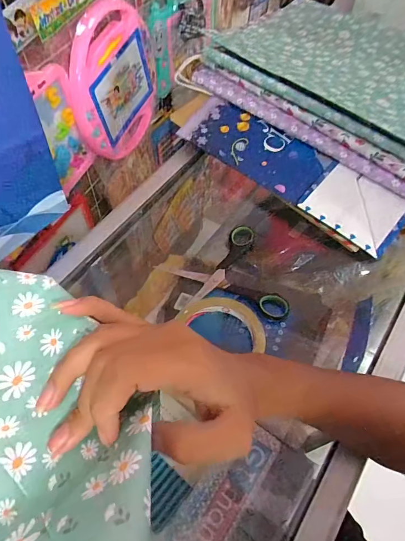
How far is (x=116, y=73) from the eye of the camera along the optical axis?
73.3 centimetres

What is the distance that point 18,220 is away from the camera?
0.460 metres

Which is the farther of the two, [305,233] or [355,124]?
[305,233]

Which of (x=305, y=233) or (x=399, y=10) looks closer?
(x=305, y=233)

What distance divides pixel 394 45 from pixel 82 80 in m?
0.530

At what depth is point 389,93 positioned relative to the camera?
0.545 m

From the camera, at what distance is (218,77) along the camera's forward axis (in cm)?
55.3

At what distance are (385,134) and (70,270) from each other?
41.7 cm

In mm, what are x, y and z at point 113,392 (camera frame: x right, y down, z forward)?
(-40, 55, 155)

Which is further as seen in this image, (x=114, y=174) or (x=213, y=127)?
(x=114, y=174)

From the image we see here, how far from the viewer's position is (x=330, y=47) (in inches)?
24.23

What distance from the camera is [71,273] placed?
41.7 cm

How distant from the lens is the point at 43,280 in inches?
8.49

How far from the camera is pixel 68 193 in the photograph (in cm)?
75.9

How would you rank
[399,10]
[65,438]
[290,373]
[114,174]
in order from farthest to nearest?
[114,174], [399,10], [290,373], [65,438]

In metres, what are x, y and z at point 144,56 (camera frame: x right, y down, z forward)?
(-0.126, -0.459, 0.801)

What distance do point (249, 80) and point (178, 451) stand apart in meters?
0.513

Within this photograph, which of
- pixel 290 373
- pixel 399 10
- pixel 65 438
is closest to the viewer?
pixel 65 438

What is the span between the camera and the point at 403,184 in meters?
0.452

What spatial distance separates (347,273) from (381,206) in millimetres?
113

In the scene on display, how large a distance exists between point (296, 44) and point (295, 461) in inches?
25.08

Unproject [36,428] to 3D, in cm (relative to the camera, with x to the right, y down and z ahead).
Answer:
(-8.5, 8.1, 17.4)

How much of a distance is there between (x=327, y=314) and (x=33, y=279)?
17.52 inches
